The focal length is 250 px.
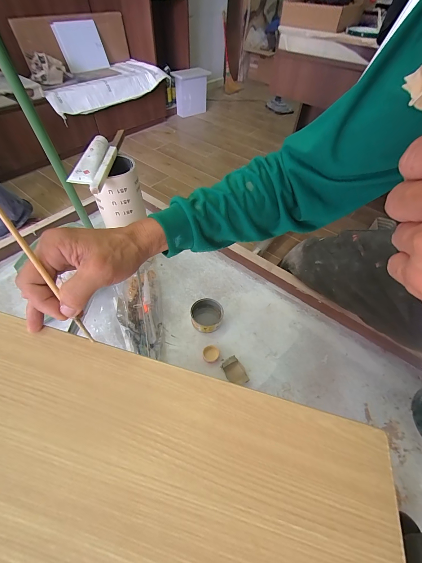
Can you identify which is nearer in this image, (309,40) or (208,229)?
(208,229)

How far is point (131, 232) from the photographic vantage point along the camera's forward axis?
24.6cm

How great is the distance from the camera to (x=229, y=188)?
292 millimetres

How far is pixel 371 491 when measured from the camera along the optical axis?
7.37 inches

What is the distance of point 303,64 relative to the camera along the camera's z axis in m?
1.079

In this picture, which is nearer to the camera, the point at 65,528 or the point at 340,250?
the point at 65,528

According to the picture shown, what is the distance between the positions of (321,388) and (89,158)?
0.740 meters

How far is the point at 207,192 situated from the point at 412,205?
0.207 meters

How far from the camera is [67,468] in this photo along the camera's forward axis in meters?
0.187

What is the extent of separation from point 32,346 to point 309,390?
55.0 cm

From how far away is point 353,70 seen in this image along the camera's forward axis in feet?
3.293

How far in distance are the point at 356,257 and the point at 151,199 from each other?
74.1 cm

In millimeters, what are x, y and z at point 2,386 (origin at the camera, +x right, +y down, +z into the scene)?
(-186, 93, 219)

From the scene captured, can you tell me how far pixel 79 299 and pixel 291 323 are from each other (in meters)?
0.579

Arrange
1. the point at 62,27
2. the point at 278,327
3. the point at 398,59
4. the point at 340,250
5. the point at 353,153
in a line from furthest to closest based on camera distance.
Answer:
the point at 62,27 > the point at 278,327 > the point at 340,250 > the point at 353,153 > the point at 398,59

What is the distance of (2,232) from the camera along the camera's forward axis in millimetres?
1334

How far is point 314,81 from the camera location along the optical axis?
3.584 ft

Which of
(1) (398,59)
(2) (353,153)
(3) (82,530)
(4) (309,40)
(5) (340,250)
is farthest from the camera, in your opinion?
(4) (309,40)

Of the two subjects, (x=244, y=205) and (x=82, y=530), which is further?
(x=244, y=205)

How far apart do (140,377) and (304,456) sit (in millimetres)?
154

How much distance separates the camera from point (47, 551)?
161mm

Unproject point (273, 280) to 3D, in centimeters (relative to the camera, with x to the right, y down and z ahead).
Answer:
(19.1, -0.3, 75.5)

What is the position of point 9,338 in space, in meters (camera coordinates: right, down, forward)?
(-0.203, 0.057, 0.247)
